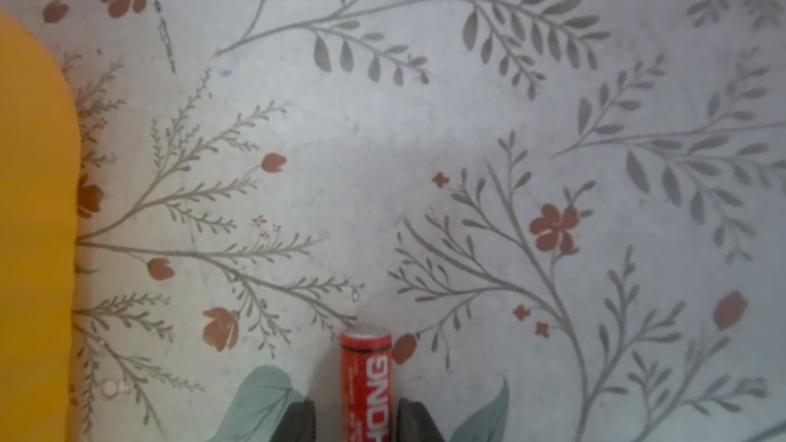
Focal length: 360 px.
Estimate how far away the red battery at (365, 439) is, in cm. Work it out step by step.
True span ≈ 1.1 cm
Endpoints: (346, 440), (391, 439)
Span in pixels = √((391 − 346)² + (440 − 439)²) = 45 px
Distance = focal length × true span / span in pixels = 360 × 1.1 / 45 = 8.8 cm
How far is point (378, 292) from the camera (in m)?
0.101
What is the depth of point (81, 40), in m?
0.111
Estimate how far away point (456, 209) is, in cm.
10.0
